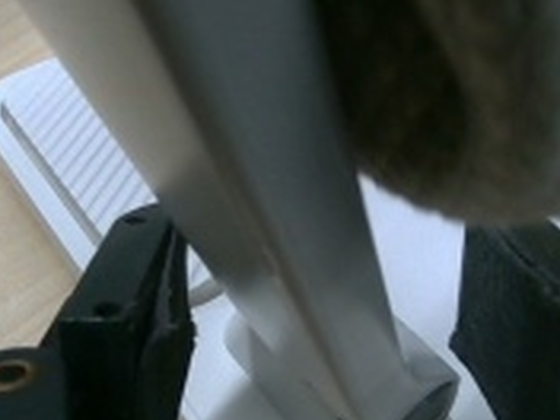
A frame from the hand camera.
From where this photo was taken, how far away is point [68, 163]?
I'd estimate 155 millimetres.
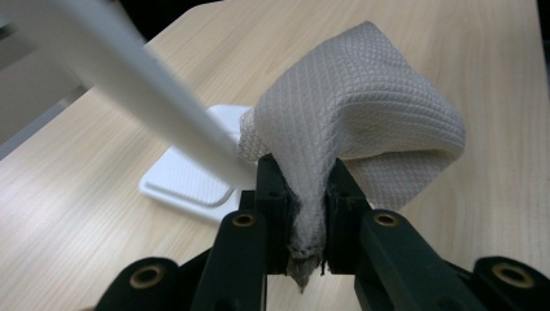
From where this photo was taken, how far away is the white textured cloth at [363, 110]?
I'd estimate 92 millimetres.
